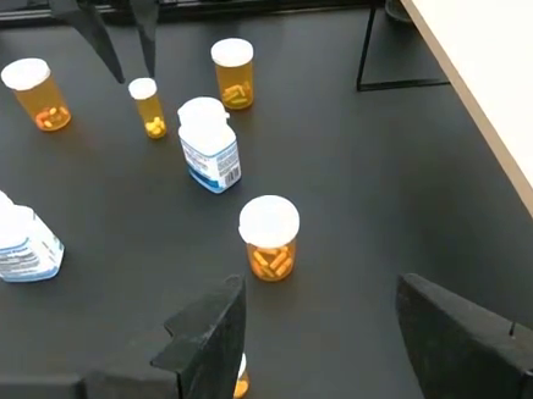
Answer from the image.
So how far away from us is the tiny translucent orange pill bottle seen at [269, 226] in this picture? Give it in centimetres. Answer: 29.3 cm
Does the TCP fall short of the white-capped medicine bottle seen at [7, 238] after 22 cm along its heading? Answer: No
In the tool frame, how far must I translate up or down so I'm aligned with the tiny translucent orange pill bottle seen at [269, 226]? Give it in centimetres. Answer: Down: 5.1 cm
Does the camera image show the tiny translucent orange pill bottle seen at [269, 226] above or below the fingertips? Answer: Above
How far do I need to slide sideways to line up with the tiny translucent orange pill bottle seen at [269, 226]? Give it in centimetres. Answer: Left: 2.1 cm
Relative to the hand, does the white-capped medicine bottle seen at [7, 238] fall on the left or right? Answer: Left
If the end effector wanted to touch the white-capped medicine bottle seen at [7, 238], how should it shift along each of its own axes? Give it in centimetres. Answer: Left: 21.8 cm, down: 6.1 cm and forward: 17.6 cm
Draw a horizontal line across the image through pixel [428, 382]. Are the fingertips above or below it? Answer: Above
